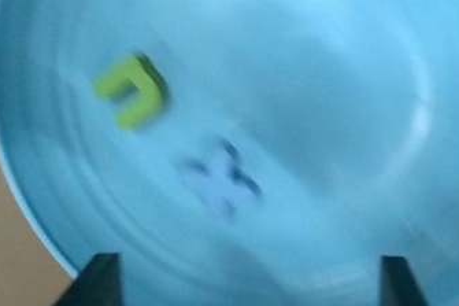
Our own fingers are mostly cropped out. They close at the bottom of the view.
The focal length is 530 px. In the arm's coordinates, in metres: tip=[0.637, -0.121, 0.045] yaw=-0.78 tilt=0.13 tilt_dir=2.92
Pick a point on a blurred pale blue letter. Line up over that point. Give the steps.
Blurred pale blue letter: pixel (221, 179)
Going straight down, the gripper lands at: (268, 235)
Gap right in the picture ≈ -0.018 m
Gap up in the picture ≈ 0.023 m
Picture right, in the arm's axes = (cos(yaw), sin(yaw)) = (cos(-0.78), sin(-0.78)) = (0.711, -0.703)
Picture up, in the arm's axes = (-sin(yaw), cos(yaw)) = (0.703, 0.711)
Move = gap right × picture right + gap up × picture up = -0.018 × (0.711, -0.703) + 0.023 × (0.703, 0.711) = (0.003, 0.029) m
New position = tip + move = (0.637, -0.121) + (0.003, 0.029) = (0.640, -0.092) m
Length of the move = √(0.003² + 0.029²) = 0.029 m
Lined up before the move (within 0.02 m)? 0.029 ≥ 0.02, so no
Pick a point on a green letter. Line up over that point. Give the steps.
Green letter: pixel (151, 92)
Going straight down, the gripper lands at: (268, 235)
Gap right in the picture ≈ -0.042 m
Gap up in the picture ≈ 0.057 m
Picture right, in the arm's axes = (cos(yaw), sin(yaw)) = (cos(-0.78), sin(-0.78)) = (0.711, -0.703)
Picture up, in the arm's axes = (-sin(yaw), cos(yaw)) = (0.703, 0.711)
Move = gap right × picture right + gap up × picture up = -0.042 × (0.711, -0.703) + 0.057 × (0.703, 0.711) = (0.010, 0.070) m
New position = tip + move = (0.637, -0.121) + (0.010, 0.070) = (0.647, -0.051) m
Length of the move = √(0.010² + 0.070²) = 0.071 m
Lined up before the move (within 0.02 m)? 0.071 ≥ 0.02, so no
